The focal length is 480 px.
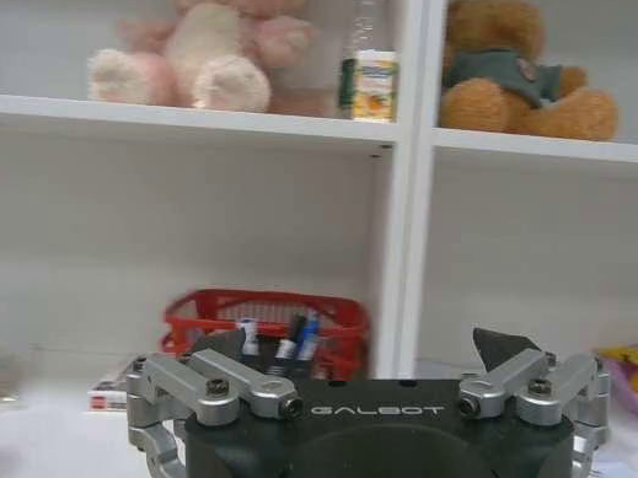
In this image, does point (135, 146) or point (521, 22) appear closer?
point (521, 22)

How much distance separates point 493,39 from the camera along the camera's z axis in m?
0.603

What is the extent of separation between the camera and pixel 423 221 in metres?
0.490

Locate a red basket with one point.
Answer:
(263, 320)

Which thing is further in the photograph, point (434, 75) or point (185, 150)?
point (185, 150)

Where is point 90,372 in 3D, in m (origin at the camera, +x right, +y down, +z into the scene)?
(-0.316, 0.186, 0.680)

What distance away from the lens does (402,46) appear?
1.618 ft

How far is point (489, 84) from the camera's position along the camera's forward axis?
19.40 inches

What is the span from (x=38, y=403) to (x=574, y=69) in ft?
2.588

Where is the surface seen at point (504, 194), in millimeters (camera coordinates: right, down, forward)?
(282, -67, 720)

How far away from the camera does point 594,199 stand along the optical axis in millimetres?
718

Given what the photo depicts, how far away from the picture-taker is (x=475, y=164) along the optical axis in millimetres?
637

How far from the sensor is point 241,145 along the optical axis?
64.3 cm

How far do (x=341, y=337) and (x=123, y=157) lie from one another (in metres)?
0.427

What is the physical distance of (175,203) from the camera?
730mm

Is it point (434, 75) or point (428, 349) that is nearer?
point (434, 75)

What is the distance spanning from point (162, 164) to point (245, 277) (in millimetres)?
209

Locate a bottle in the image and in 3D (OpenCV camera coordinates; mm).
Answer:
[369, 53], at (54, -198, 507)

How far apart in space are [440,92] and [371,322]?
12.02 inches
